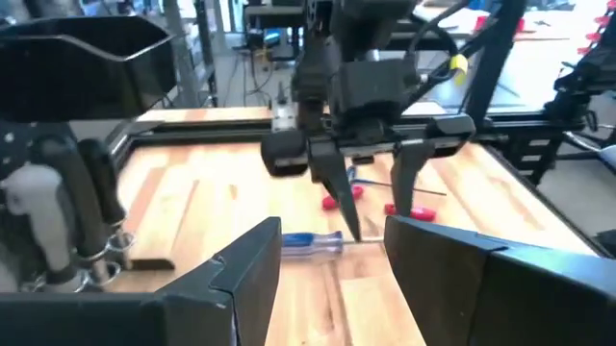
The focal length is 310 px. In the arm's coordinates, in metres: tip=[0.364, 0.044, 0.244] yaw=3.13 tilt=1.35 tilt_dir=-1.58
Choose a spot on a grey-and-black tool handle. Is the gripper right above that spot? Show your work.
Grey-and-black tool handle: at (54, 152)
Spot straight below the gripper: below the image
Offset right in the image ≈ -0.184 m
Offset up in the image ≈ 0.101 m
Image right, in the arm's axes = (cos(yaw), sin(yaw)) = (cos(3.13), sin(3.13)) = (-1.000, 0.012)
Image up, in the arm's axes = (-sin(yaw), cos(yaw)) = (-0.012, -1.000)
Move = offset right · image right + offset up · image up = -0.184 · (-1.000, 0.012) + 0.101 · (-0.012, -1.000) = (0.183, -0.103) m
Goal = tip + move = (0.364, 0.044) + (0.183, -0.103) = (0.547, -0.059) m
Length of the move = √(0.183² + (-0.103)²) = 0.210 m
Lined up (within 0.02 m)? 0.210 ≥ 0.02, so no
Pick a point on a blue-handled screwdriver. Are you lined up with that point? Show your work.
Blue-handled screwdriver: at (302, 244)
Spot straight below the gripper: below the image
Offset right in the image ≈ -0.025 m
Offset up in the image ≈ 0.217 m
Image right, in the arm's axes = (cos(yaw), sin(yaw)) = (cos(3.13), sin(3.13)) = (-1.000, 0.012)
Image up, in the arm's axes = (-sin(yaw), cos(yaw)) = (-0.012, -1.000)
Move = offset right · image right + offset up · image up = -0.025 · (-1.000, 0.012) + 0.217 · (-0.012, -1.000) = (0.022, -0.217) m
Goal = tip + move = (0.364, 0.044) + (0.022, -0.217) = (0.386, -0.173) m
Length of the move = √(0.022² + (-0.217)²) = 0.218 m
Lined up (within 0.02 m)? 0.218 ≥ 0.02, so no
